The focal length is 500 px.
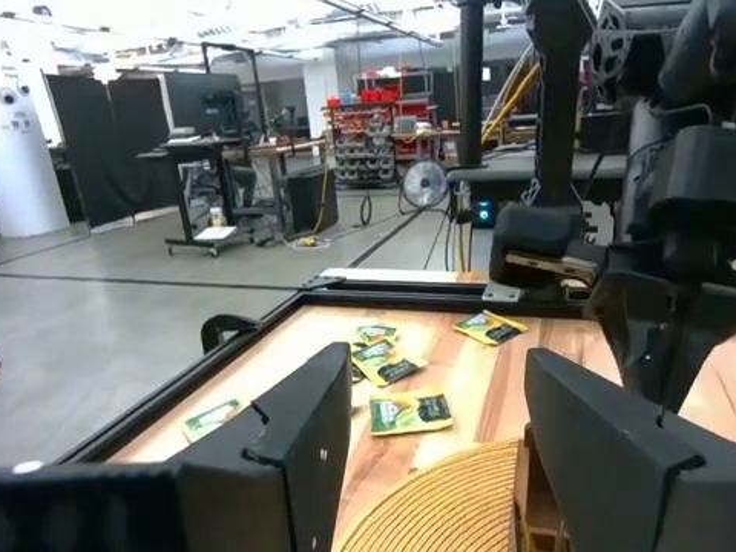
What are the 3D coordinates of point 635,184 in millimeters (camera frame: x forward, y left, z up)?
(258, -144, 49)

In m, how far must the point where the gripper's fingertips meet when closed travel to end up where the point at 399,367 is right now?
0.462

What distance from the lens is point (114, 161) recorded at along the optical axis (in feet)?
18.504

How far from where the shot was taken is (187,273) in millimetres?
4044

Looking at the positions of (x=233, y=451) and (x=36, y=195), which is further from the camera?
(x=36, y=195)

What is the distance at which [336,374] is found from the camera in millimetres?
89

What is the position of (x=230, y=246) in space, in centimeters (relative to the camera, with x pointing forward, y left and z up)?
(476.5, 128.2, 27.9)

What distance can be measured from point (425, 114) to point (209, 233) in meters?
2.752

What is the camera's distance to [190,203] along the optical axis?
4868 mm

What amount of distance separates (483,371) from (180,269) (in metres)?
4.032

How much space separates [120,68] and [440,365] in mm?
6325

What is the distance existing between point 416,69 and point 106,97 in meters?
3.359

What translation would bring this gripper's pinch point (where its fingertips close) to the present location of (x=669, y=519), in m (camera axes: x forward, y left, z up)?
(-0.051, -0.019, -0.009)

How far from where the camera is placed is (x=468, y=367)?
55.2 centimetres

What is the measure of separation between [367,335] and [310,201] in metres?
4.232

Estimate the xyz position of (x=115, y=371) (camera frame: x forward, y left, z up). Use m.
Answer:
(2.574, 1.268, -0.485)

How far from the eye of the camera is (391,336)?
0.639m

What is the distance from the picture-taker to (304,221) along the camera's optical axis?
15.749 feet

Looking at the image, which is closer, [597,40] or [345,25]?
[597,40]

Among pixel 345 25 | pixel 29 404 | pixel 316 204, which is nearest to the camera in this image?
pixel 29 404

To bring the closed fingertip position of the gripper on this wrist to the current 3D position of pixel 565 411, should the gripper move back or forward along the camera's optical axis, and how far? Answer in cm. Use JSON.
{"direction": "back", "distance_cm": 2.4}

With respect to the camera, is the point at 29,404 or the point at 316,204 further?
the point at 316,204

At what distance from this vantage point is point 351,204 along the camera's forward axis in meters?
5.739

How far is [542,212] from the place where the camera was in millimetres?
248

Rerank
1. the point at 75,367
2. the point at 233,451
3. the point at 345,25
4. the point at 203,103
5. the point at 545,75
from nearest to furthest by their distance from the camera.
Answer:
1. the point at 233,451
2. the point at 545,75
3. the point at 75,367
4. the point at 203,103
5. the point at 345,25

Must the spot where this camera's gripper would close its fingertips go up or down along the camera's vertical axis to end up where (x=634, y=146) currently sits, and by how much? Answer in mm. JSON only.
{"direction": "up", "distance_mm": 96}

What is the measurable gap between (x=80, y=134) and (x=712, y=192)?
20.637ft
